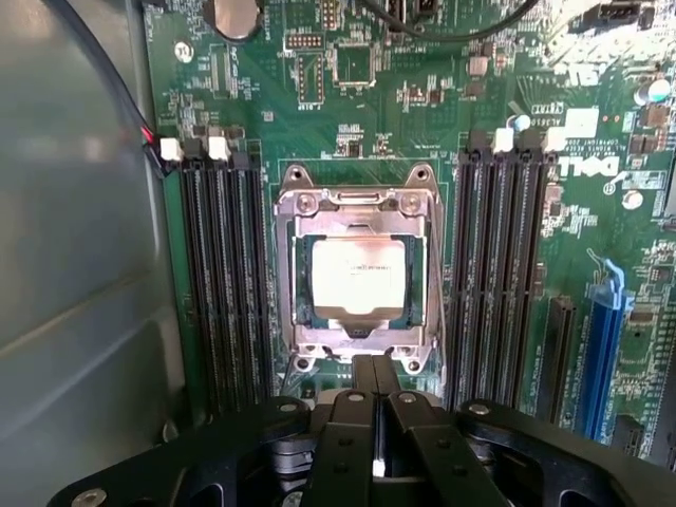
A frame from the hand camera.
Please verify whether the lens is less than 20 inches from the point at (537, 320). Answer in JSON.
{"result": true}
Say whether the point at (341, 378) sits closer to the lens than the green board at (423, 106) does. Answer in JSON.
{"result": false}
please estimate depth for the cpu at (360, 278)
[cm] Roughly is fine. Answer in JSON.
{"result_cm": 19}
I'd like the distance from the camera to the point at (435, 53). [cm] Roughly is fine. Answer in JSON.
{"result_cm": 17}
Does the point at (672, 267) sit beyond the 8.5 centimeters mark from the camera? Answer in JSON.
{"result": true}
